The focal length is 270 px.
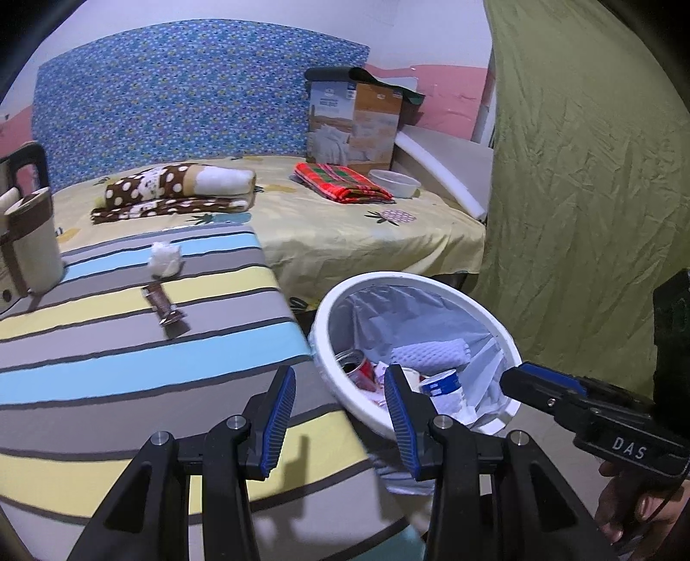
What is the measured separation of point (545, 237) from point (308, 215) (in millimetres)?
817

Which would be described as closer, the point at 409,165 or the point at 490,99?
the point at 490,99

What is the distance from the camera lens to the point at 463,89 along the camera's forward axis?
0.839 metres

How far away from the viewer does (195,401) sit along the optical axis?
0.168 m

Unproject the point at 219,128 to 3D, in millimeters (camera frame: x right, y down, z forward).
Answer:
(-617, -878, 1026)

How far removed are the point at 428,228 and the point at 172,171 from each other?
0.780 m

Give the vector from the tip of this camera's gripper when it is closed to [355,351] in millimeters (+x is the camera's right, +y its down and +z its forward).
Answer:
(16, 21, 175)

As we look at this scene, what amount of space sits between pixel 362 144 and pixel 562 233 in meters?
0.934

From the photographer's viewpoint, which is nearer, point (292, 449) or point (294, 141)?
point (292, 449)

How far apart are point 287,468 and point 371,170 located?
1223mm

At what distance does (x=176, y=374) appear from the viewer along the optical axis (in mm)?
180

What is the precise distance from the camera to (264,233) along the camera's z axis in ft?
1.828

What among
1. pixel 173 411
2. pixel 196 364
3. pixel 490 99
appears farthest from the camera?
pixel 490 99

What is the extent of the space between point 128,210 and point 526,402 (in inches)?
33.95

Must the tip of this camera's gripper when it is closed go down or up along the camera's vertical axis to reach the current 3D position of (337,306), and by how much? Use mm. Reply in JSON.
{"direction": "up", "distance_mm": 31}

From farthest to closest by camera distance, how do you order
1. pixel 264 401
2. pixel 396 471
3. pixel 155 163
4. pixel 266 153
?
pixel 266 153
pixel 155 163
pixel 396 471
pixel 264 401

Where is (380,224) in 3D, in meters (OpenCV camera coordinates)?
(0.108, -0.219, 0.717)

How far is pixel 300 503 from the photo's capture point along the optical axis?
0.129 m

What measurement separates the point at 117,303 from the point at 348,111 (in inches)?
45.03

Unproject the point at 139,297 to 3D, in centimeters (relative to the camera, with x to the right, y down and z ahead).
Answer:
(-22.7, -0.6, 23.5)

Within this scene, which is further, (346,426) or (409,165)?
(409,165)

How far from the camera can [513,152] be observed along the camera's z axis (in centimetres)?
71.9

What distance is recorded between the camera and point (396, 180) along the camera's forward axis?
3.725ft

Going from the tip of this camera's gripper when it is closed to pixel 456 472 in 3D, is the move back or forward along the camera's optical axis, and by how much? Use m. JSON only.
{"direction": "back", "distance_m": 0.076}

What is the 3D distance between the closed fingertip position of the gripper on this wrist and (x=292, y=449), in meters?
0.078

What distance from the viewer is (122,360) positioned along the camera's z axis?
17.2 centimetres

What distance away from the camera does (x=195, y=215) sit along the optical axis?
58.7 cm
